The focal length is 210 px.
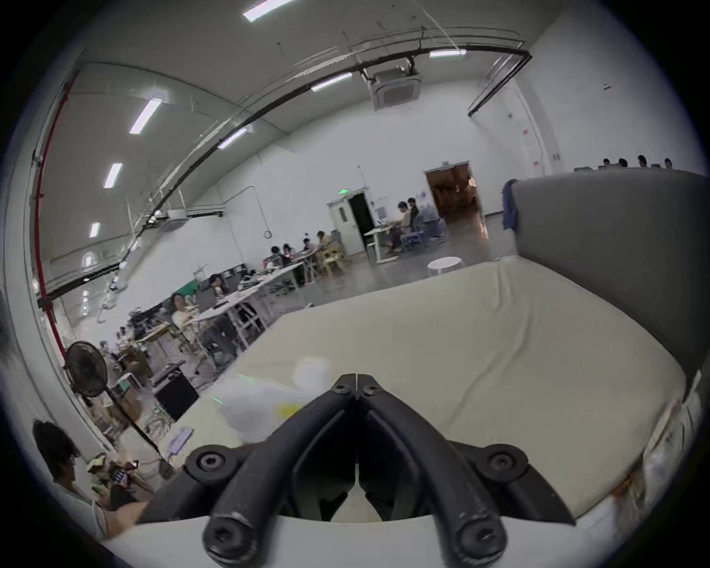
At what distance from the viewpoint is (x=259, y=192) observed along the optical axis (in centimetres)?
730.0

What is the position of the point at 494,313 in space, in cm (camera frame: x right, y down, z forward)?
(58.8, 12.2, 75.5)

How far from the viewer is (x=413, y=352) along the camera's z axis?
2.460ft

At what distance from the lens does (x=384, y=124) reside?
18.777 ft

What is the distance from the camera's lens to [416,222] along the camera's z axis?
4.61 metres

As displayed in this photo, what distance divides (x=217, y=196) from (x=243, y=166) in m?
1.92

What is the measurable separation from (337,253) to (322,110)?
16.920 ft

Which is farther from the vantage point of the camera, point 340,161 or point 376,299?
point 340,161

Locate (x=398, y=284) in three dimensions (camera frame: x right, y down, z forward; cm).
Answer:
(65.7, -0.2, 315.2)

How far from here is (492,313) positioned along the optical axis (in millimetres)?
760

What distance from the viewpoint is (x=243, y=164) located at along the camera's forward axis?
699.0 cm

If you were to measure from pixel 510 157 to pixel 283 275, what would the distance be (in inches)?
317.23

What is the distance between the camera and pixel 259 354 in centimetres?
117.6

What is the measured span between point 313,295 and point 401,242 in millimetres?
2465

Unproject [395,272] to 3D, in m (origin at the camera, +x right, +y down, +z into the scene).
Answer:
(0.737, -0.217, 3.764)

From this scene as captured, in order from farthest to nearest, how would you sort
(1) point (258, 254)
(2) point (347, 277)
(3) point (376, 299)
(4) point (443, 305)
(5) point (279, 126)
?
(1) point (258, 254) → (5) point (279, 126) → (2) point (347, 277) → (3) point (376, 299) → (4) point (443, 305)

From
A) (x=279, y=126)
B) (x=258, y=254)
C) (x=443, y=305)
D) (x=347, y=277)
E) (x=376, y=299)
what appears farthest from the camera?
(x=258, y=254)

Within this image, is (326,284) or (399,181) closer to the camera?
(326,284)

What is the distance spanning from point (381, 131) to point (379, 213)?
2.92 metres

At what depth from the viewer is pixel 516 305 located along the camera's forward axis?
73.4 cm

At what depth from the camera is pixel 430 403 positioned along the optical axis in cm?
50.4

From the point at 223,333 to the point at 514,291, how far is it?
3071 mm

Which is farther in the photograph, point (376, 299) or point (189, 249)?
point (189, 249)
